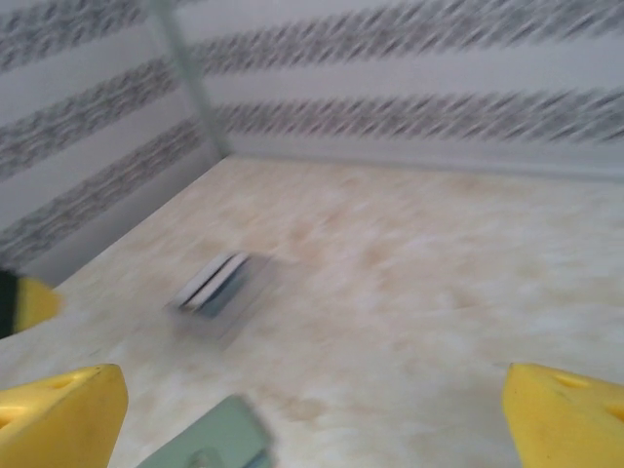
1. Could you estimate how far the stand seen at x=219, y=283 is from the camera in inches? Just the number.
18.5
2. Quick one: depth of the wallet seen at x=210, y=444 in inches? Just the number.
13.4
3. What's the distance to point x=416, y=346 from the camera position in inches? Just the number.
14.8
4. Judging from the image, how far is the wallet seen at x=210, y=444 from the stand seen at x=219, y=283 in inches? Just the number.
7.3
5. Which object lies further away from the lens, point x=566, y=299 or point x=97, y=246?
point x=97, y=246
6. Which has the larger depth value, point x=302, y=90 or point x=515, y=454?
point x=302, y=90
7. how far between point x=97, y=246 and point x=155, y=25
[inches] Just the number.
17.8
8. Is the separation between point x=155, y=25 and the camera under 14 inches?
no
